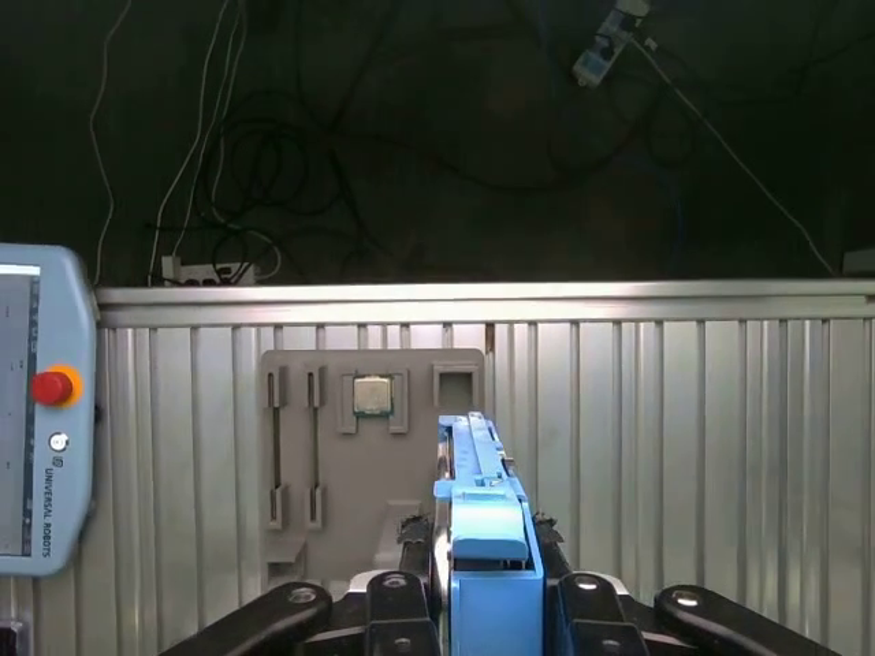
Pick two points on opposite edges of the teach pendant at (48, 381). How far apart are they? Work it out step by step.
Real size ≈ 29.1 cm
Edge pixels: (48, 246), (48, 574)
Apparent size = 574 − 246 = 328 px
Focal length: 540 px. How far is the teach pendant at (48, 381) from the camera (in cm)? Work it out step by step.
Depth = focal length × real size / apparent size = 540 × 29.1 / 328 = 47.9 cm
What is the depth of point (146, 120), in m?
1.340
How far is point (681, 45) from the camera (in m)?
1.297
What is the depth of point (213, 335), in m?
0.507
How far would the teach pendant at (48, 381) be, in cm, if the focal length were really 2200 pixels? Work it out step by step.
Depth = focal length × real size / apparent size = 2200 × 29.1 / 328 = 195.2 cm
